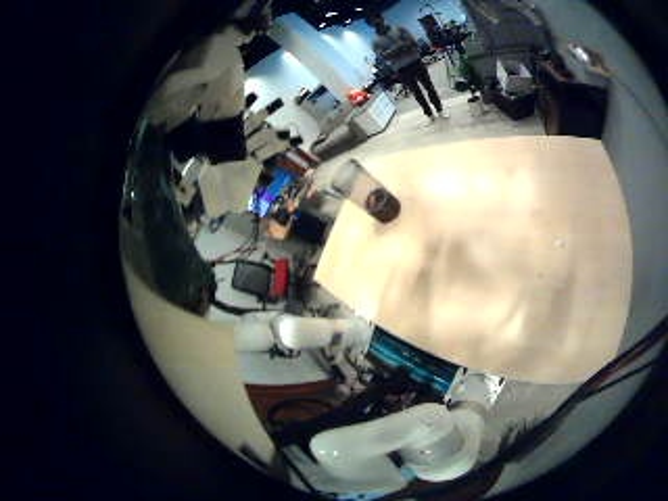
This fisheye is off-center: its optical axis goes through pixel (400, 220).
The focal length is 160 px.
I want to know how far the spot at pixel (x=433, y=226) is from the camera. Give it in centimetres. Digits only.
50.7
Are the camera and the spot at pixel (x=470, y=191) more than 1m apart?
No.
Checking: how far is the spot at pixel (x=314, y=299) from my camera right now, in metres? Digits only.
1.766
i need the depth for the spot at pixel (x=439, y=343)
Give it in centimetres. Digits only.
34.1
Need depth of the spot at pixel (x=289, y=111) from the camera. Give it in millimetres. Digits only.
2736
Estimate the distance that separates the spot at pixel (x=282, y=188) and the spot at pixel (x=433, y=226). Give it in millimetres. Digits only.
1902
